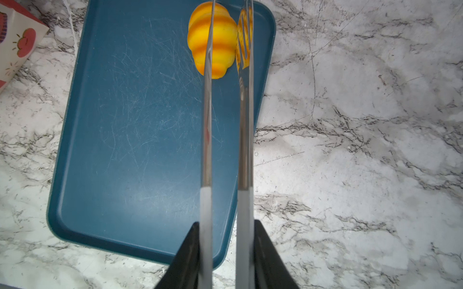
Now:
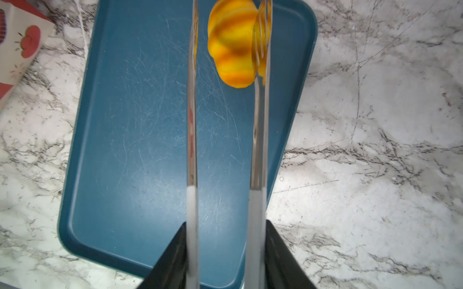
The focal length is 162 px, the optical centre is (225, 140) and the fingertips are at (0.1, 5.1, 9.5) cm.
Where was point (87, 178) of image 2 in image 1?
[76, 165]
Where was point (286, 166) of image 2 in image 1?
[259, 142]
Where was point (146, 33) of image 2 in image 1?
[131, 31]
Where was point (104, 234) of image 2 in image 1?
[94, 218]
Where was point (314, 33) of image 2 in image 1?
[273, 30]
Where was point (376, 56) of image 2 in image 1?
[324, 47]
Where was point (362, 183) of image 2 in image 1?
[324, 153]
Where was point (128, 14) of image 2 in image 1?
[114, 16]
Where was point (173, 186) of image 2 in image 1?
[160, 166]
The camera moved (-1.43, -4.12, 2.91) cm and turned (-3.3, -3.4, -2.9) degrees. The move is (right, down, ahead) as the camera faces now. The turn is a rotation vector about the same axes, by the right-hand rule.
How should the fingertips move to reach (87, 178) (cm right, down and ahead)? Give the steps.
Match in image 1: (76, 165)
Lens distortion: small
Without the rotation = (76, 165) rotated by (3.3, 3.4, 2.9) degrees = (93, 148)
Shift in y = 148 - 178 = -30 px
Pixels from centre = 148 - 140 = 8 px
Depth = (focal length · move down - pixels from centre · move ahead) / shift = (162 · (-4.12) - 8 · 2.91) / (-30) = (-667.44 - 23.28) / (-30) = -690.72 / (-30) = 23.0 cm
Right of the camera ≈ -19.7 cm
Down from the camera ≈ 5.1 cm
From the fingertips = (right, down, depth) - fingertips = (-19.7, 5.1, 23.0) - (0.1, 5.1, 9.5) = (-19.8, 0.0, 13.5) cm
Would the fingertips close on that exact spot? no
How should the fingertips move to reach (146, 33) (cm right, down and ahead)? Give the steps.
Match in image 1: (131, 31)
Lens distortion: small, but non-square pixels can throw off triangulation
Depth ≈ 21.1 cm
Right of the camera ≈ -10.3 cm
Down from the camera ≈ -13.0 cm
From the fingertips = (right, down, depth) - fingertips = (-10.3, -13.0, 21.1) - (0.1, 5.1, 9.5) = (-10.4, -18.1, 11.6) cm
Would the fingertips close on that exact spot? no
